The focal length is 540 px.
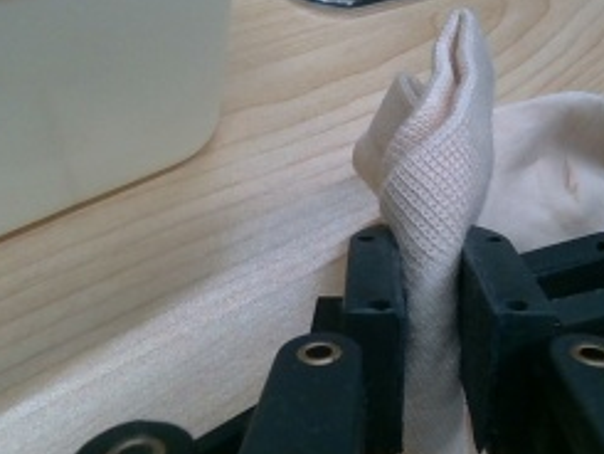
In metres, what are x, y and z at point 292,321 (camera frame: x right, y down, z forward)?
(-0.002, 0.027, 0.153)

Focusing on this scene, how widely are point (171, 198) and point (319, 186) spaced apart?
0.154ft

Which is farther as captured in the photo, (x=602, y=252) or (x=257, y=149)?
(x=257, y=149)

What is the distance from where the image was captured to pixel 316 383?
0.063 metres

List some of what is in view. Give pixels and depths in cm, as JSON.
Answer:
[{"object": "sock", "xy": [440, 176], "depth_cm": 9.4}]

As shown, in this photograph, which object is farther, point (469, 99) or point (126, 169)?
point (126, 169)

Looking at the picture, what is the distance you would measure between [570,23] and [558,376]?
266mm

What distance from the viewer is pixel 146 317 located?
0.148 m

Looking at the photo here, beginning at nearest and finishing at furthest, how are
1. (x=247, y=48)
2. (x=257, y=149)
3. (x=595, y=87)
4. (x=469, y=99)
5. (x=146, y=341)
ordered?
(x=469, y=99), (x=146, y=341), (x=257, y=149), (x=247, y=48), (x=595, y=87)

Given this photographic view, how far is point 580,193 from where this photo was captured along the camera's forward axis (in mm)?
181

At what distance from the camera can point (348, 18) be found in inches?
9.31

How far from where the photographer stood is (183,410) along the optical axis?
13.6cm

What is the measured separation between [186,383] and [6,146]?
0.225 ft

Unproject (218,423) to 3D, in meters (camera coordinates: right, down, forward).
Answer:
(-0.020, 0.049, 0.135)

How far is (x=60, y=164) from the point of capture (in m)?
0.143

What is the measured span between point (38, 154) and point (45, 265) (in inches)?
1.31

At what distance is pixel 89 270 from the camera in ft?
0.504

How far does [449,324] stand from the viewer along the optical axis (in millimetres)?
94
